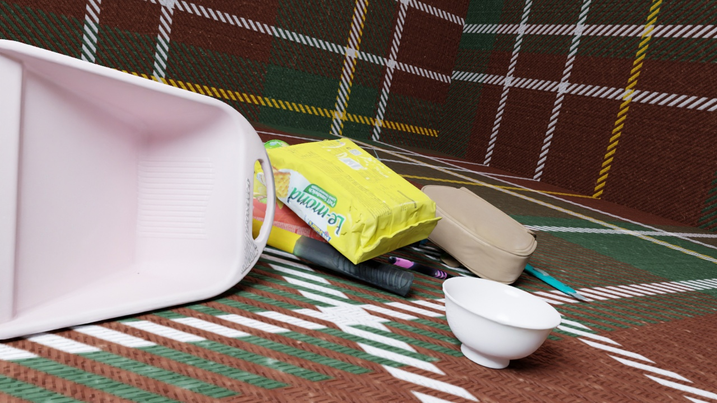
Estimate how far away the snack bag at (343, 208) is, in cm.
70.1
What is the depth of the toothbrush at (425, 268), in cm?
68.2
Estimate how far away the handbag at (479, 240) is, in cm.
83.5
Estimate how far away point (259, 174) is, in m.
0.839
